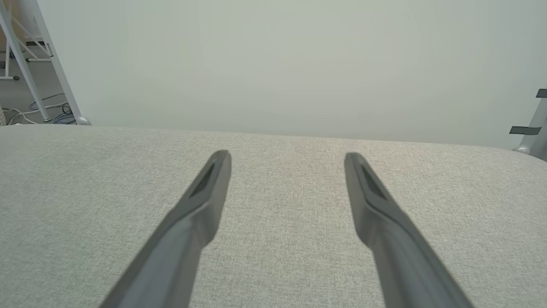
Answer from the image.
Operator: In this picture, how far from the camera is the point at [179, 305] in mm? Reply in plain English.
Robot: I'd estimate 68mm.
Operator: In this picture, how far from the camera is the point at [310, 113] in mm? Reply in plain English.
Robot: I'd estimate 699mm.
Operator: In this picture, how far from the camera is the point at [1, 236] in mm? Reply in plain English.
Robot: I'd estimate 304mm.
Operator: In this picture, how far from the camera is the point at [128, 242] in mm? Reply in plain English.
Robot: I'd estimate 294mm.
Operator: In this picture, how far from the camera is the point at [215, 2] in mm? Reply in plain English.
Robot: I'd estimate 582mm.
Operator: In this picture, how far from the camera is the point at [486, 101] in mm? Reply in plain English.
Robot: I'd estimate 610mm.
